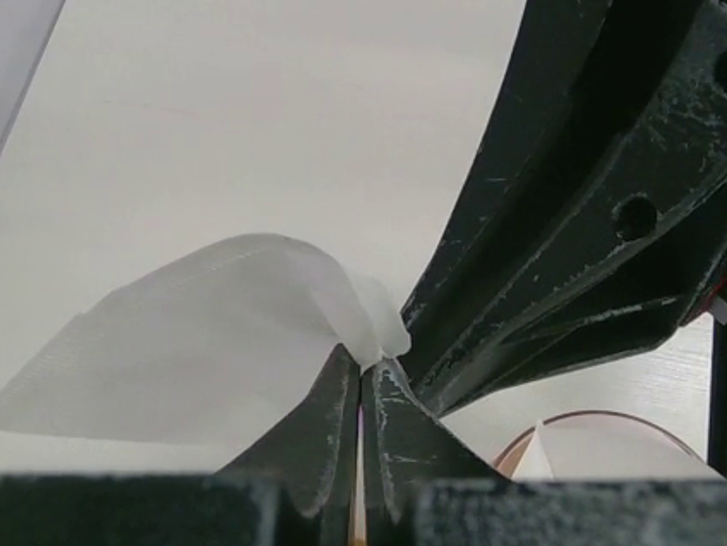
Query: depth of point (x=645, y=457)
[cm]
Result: About 29.6 cm.
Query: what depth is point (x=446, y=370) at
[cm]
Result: About 16.2 cm.
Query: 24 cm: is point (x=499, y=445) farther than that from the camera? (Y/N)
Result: Y.
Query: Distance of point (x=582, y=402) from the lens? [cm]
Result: About 54.6 cm.
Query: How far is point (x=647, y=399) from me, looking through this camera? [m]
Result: About 0.541 m.
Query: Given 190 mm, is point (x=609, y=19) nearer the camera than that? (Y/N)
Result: Y.
